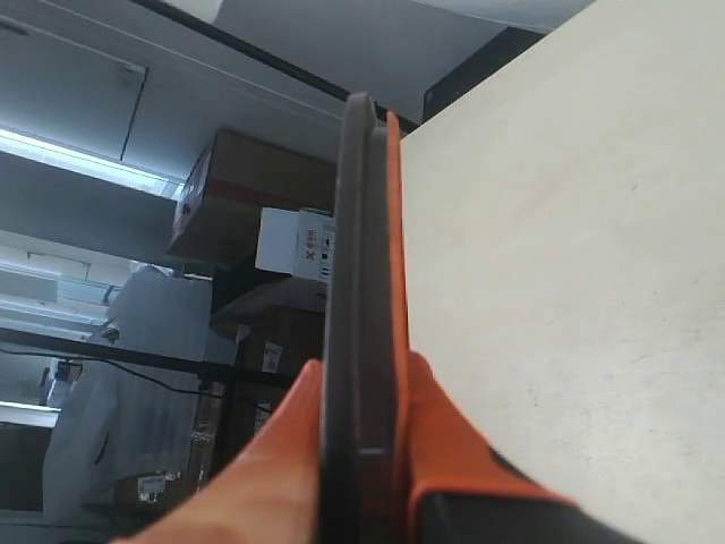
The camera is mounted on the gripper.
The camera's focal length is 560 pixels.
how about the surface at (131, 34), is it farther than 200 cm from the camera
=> No
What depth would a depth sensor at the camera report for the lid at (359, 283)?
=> 9 cm from the camera.
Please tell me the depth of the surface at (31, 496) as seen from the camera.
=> Depth: 191 cm.
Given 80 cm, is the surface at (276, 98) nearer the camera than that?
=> No
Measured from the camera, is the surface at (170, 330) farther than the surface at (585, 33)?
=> Yes
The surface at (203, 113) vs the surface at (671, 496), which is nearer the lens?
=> The surface at (671, 496) is closest.
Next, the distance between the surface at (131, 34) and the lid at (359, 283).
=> It's about 175 cm.
